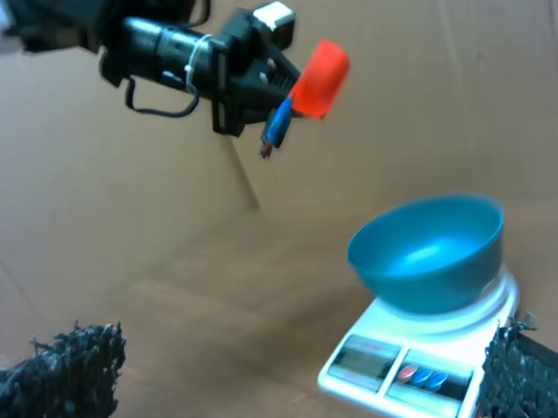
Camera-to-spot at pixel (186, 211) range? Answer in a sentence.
The distance between the lens and the spot at pixel (186, 211) is 105.6 cm.
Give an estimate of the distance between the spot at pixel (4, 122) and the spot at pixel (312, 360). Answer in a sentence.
Measured in 3D, the distance from the spot at pixel (4, 122) to the spot at pixel (312, 360) is 79.3 cm.
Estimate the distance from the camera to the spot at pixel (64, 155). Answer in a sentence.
The distance from the camera to the spot at pixel (64, 155) is 87.3 cm.
